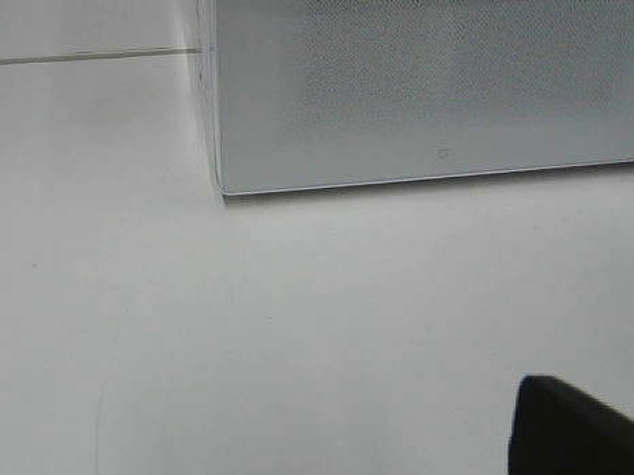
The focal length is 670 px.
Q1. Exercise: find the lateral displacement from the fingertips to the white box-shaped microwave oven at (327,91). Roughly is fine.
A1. right: 6 centimeters

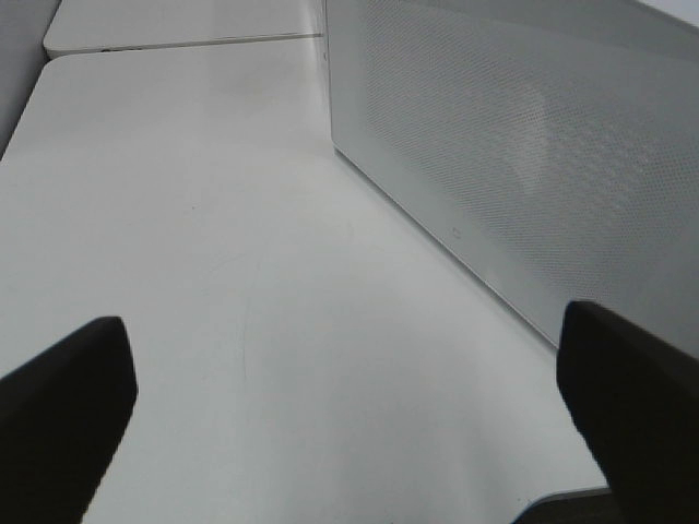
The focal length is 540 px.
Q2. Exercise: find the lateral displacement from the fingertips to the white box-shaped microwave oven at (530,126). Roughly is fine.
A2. right: 11 centimeters

